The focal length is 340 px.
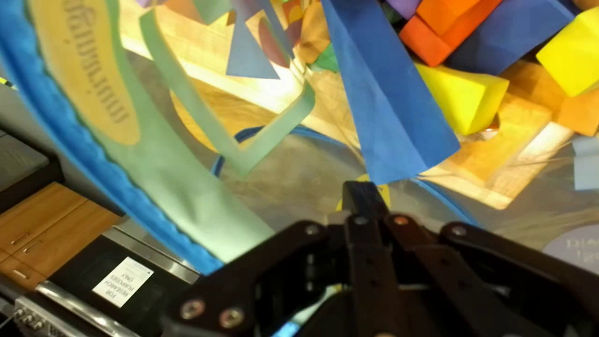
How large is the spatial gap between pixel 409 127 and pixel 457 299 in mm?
159

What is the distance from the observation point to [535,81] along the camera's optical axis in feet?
0.84

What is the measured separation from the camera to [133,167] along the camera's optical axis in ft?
0.52

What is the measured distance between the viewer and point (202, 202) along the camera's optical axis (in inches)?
6.93

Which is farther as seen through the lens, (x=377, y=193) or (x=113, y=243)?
(x=113, y=243)

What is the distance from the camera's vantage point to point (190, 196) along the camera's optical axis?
174 millimetres

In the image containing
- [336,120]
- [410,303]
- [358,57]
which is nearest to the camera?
[410,303]

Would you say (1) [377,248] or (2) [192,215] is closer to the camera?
(1) [377,248]

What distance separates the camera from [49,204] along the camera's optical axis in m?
2.17

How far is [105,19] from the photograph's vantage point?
0.14m

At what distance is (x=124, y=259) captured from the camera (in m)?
1.97

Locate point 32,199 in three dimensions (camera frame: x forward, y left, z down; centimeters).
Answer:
(217.2, 168.9, 19.4)

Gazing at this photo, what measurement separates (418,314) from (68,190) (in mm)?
2697

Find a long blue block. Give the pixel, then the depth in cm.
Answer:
[388,88], 22.6 cm

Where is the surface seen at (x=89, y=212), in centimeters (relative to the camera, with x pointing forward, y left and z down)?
(217.9, 133.6, 28.1)

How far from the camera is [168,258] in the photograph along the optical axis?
202.5 cm

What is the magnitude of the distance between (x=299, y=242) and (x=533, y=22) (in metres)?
0.22

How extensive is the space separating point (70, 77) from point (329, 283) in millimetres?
124
